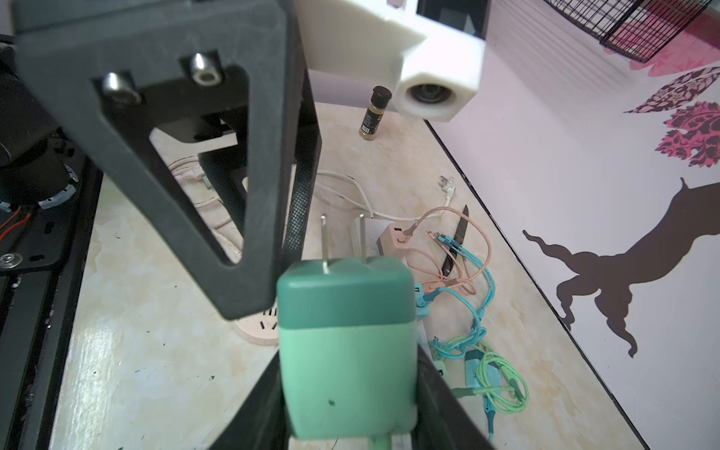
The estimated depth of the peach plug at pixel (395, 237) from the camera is 35.8 centimetres.
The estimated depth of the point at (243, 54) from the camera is 6.3 centimetres.
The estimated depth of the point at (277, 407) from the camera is 6.9 centimetres.
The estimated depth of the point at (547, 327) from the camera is 46.8 centimetres.
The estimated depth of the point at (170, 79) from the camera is 6.3 centimetres.
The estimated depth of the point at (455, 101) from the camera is 9.1 centimetres.
